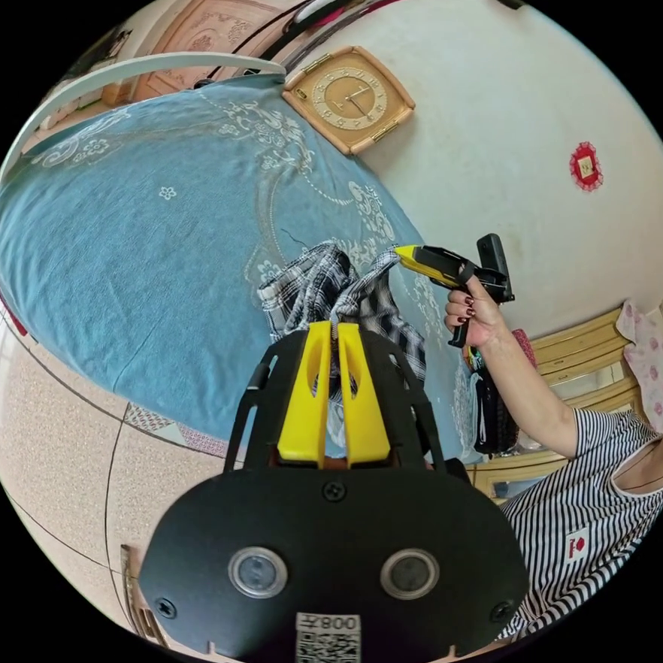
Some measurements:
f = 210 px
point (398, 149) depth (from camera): 71.5 centimetres
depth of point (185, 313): 19.4 centimetres
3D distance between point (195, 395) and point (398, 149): 111.8 centimetres
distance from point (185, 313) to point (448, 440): 84.7 centimetres
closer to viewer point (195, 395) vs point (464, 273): point (195, 395)
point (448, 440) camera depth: 64.3 centimetres
